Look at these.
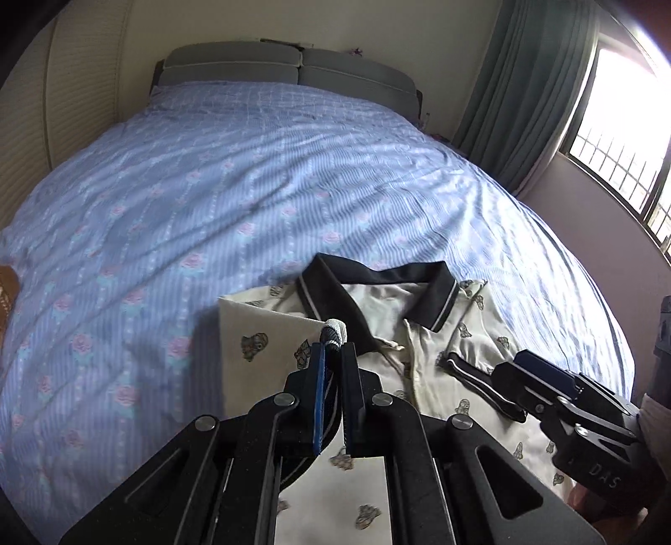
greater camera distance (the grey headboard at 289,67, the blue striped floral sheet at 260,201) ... grey headboard
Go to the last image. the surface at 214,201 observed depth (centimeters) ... 30.6
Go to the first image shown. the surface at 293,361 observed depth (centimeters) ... 13.9
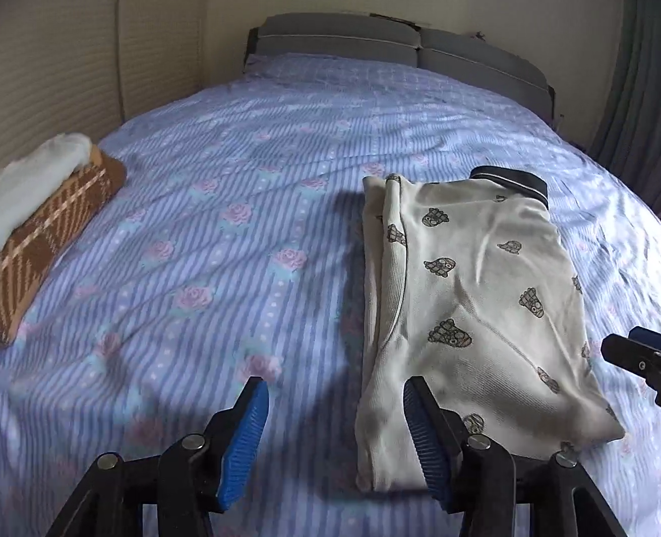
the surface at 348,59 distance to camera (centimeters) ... 128.0
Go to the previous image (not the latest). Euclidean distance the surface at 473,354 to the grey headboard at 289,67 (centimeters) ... 174.4
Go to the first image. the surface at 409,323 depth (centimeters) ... 24.8
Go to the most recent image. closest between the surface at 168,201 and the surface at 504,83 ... surface at 168,201
